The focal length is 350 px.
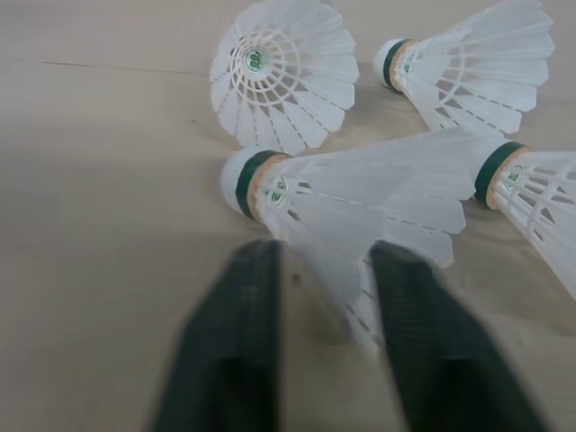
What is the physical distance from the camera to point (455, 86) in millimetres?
162

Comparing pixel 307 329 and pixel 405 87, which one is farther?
pixel 405 87

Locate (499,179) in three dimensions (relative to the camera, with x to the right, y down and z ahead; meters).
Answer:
(0.077, -0.014, 0.126)

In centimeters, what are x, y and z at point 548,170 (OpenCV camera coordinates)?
(8.8, -1.6, 11.8)

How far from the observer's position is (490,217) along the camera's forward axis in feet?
0.46

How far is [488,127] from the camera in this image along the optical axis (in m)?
0.16

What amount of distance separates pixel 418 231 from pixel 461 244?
2.8 centimetres

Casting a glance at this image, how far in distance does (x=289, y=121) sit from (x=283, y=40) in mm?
34

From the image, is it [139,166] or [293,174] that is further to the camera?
[139,166]

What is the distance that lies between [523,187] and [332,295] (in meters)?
0.08

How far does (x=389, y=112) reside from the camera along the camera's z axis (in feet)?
0.60

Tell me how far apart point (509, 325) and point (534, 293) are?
0.056ft

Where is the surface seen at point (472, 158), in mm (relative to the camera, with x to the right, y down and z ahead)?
(70, -22, 134)

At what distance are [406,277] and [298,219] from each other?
40mm

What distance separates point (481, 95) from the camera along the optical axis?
0.16 meters

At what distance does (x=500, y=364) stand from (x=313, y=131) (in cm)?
12.2

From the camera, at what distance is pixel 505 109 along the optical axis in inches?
6.23

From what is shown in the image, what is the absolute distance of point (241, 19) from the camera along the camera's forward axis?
0.15 metres

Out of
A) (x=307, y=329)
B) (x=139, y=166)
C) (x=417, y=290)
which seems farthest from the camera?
(x=139, y=166)

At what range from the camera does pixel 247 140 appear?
15.7 centimetres

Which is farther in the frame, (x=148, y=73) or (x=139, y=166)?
(x=148, y=73)

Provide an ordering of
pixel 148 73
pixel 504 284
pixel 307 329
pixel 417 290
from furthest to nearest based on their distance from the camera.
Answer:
pixel 148 73, pixel 504 284, pixel 307 329, pixel 417 290

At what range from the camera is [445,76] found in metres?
0.16
